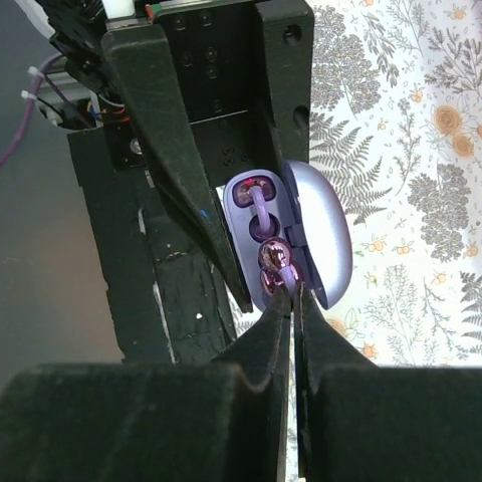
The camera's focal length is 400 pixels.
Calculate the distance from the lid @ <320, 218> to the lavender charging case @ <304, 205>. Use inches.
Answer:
0.3 inches
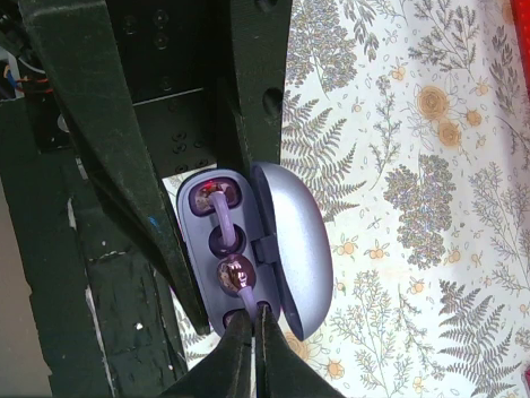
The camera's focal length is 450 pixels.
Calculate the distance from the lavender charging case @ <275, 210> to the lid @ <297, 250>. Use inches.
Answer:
0.6 inches
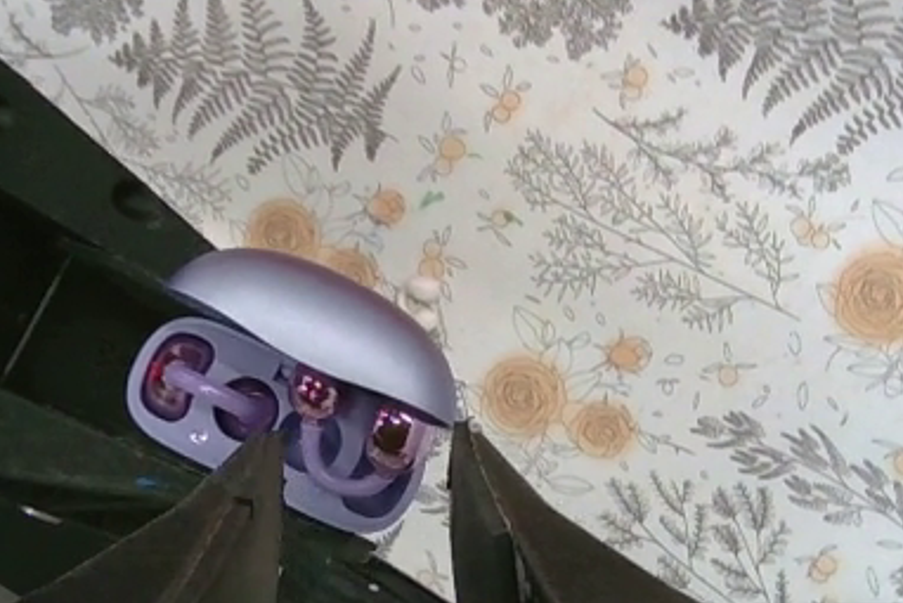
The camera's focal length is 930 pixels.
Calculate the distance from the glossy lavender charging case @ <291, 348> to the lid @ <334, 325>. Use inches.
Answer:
0.4 inches
